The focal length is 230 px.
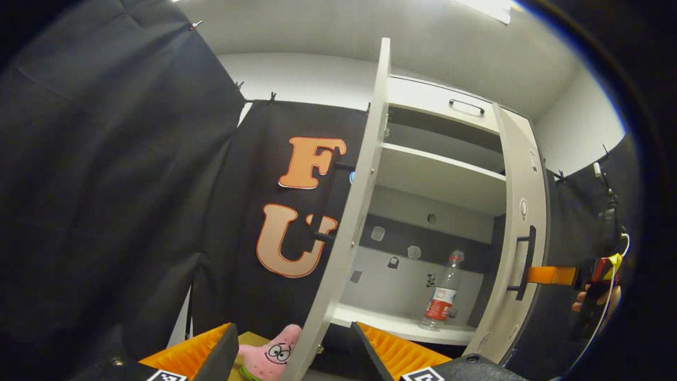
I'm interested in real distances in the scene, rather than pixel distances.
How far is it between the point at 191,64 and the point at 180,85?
0.382ft

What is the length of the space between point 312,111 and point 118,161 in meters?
0.951

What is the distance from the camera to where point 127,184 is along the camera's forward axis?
0.454 m

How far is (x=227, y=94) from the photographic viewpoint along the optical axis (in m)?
0.939

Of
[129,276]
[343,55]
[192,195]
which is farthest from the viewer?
[343,55]

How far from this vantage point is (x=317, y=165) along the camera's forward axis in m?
1.024

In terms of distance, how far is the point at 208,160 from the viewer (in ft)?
2.849

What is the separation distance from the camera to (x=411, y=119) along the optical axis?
24.22 inches

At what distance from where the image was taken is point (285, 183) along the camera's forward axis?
3.280 ft

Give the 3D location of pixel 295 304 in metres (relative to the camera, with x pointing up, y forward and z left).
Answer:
(-0.544, 0.843, 0.166)

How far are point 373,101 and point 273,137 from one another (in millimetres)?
916

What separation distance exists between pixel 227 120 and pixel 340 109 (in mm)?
583

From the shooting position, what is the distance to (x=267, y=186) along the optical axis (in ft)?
3.279

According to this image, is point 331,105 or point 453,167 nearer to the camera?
point 453,167

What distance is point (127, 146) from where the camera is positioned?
17.06 inches

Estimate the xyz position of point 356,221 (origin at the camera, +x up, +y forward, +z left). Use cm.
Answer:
(-3.3, 21.7, -1.8)

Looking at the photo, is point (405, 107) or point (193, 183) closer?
point (405, 107)

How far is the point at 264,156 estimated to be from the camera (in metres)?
1.058

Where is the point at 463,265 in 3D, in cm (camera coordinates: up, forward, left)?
(-26.2, 64.8, -43.5)

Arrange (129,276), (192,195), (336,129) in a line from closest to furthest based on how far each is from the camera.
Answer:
(129,276)
(192,195)
(336,129)

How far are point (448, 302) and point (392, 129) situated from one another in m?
0.577

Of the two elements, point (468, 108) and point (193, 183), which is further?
point (193, 183)

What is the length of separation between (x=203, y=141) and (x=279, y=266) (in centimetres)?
68.5
